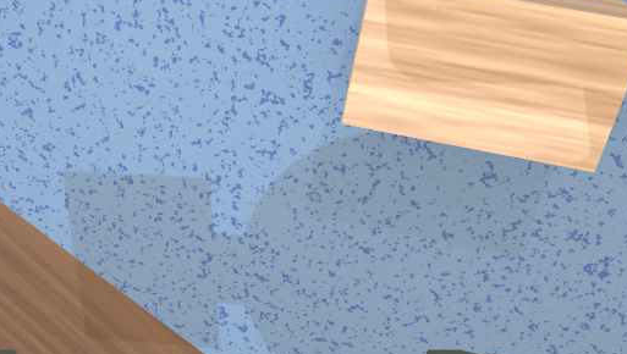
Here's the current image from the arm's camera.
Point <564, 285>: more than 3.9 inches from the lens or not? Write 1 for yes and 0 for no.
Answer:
1
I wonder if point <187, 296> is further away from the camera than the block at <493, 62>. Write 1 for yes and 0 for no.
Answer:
1
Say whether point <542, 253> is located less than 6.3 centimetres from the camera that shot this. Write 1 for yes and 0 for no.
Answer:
0
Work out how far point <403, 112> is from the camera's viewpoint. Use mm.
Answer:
Somewhere near 124 millimetres.
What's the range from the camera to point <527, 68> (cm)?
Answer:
12.0 centimetres.
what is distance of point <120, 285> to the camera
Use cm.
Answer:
Around 16.7 centimetres.
